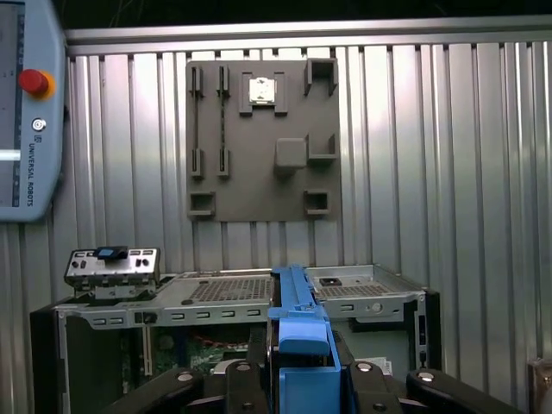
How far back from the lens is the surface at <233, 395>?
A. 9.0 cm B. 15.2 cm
A
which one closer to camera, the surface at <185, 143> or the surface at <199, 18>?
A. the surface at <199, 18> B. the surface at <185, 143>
B
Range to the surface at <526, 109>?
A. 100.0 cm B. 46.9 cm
B
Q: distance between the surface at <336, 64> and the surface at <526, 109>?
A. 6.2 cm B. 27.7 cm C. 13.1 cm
B
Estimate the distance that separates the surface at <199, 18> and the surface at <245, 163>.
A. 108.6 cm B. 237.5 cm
A
